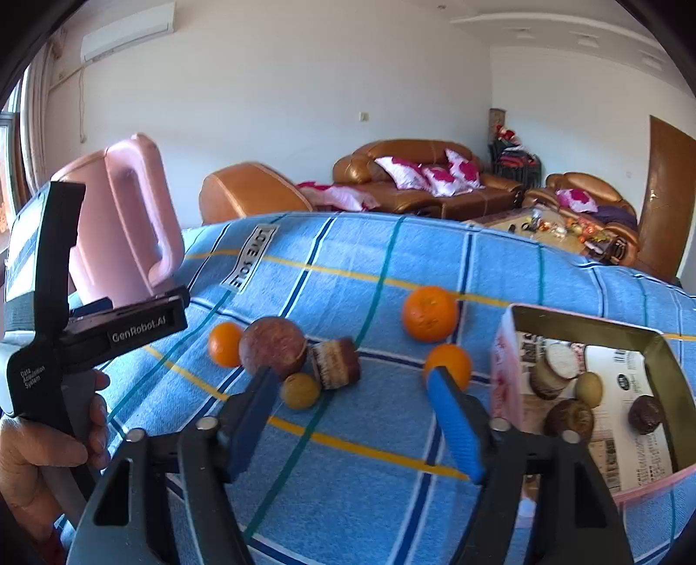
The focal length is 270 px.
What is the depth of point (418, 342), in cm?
21.5
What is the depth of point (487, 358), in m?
0.195
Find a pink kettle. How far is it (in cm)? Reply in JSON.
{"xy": [126, 226], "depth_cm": 20.4}
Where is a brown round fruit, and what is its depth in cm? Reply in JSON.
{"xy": [273, 346], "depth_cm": 16.8}
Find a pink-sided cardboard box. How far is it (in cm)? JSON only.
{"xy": [505, 365], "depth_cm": 14.7}
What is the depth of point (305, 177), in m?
2.211
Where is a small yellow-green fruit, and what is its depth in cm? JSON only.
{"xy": [300, 390], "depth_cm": 16.1}
